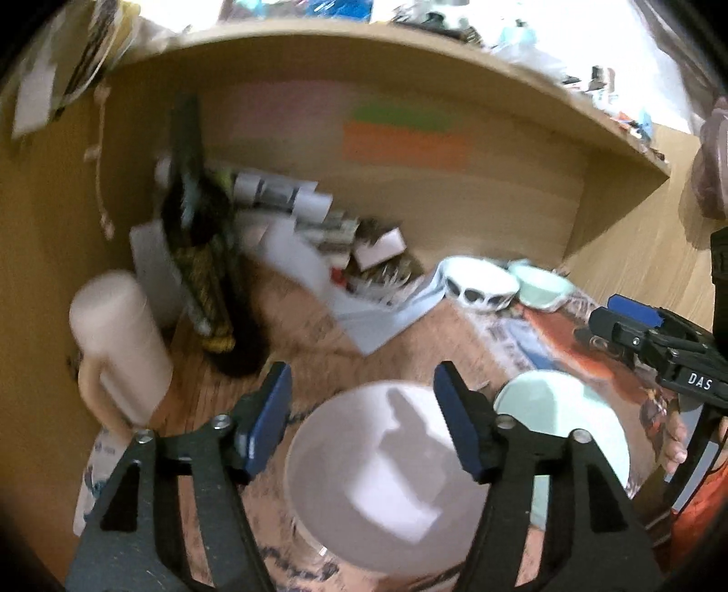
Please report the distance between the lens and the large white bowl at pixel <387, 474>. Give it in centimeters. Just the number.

20.2

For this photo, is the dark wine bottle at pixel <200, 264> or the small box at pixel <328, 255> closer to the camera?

dark wine bottle

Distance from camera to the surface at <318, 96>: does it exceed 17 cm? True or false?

true

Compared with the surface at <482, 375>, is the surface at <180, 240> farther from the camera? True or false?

false

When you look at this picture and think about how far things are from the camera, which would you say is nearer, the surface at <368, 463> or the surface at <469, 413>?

surface at <469, 413>

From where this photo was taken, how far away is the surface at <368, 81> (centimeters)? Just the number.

32.2

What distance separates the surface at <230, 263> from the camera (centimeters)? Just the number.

23.1

